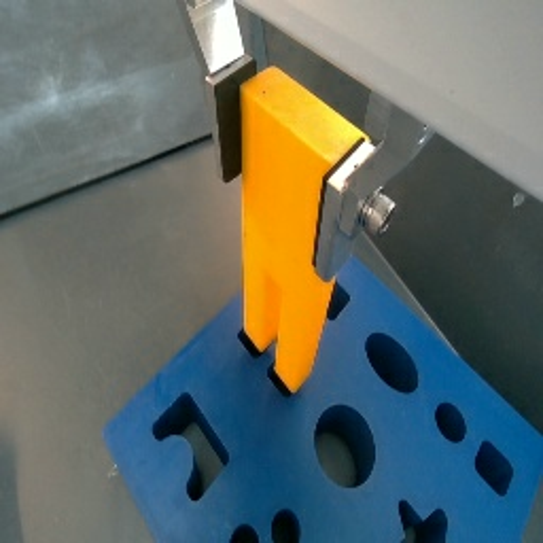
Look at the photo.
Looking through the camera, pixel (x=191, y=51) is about 44 cm away.
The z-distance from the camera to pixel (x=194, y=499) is 24 cm.
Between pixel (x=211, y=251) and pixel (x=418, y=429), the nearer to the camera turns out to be pixel (x=418, y=429).
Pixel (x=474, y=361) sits 32 cm from the camera.
